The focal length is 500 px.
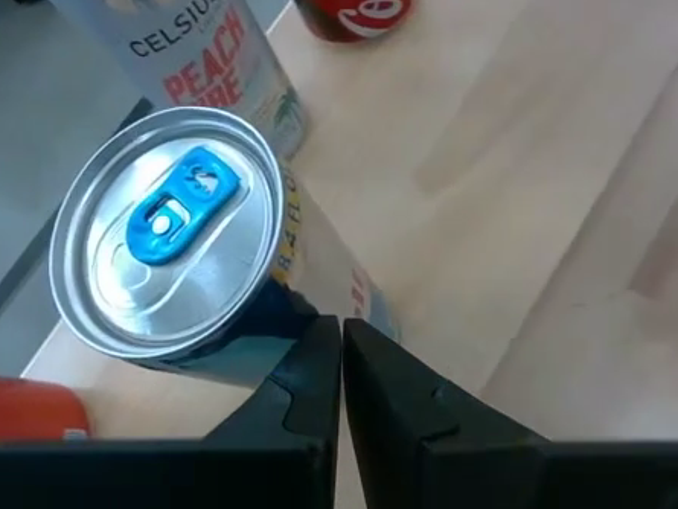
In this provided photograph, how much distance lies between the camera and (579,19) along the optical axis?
9.23 inches

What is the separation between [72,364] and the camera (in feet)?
0.794

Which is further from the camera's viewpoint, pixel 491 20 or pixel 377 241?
pixel 491 20

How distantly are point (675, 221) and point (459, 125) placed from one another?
0.353ft

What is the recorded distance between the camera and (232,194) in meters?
0.093

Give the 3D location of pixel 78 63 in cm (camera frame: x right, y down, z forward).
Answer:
(-92.1, -67.7, 165.6)

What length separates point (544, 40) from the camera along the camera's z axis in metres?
0.236

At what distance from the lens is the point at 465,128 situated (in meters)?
0.231

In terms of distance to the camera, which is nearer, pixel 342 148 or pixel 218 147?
pixel 218 147

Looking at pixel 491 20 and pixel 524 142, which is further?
pixel 491 20

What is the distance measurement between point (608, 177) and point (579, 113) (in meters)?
0.032

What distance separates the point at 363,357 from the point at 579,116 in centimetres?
18.4

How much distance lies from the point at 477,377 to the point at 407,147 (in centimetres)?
10.8

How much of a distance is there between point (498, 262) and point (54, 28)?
2.114 meters

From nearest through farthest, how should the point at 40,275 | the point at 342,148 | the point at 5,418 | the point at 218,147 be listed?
the point at 218,147
the point at 5,418
the point at 342,148
the point at 40,275

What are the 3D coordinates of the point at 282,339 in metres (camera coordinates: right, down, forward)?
(-0.012, 0.017, 0.101)

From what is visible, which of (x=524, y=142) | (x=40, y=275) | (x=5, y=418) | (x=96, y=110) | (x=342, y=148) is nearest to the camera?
(x=5, y=418)

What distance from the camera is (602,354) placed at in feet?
0.745

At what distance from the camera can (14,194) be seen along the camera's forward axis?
1.533 m

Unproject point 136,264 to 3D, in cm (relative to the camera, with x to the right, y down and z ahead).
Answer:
(-4.0, 0.2, 9.4)

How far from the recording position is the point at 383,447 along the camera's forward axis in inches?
2.90

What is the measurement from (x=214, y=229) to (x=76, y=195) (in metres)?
0.035

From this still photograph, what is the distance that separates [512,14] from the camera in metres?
0.244
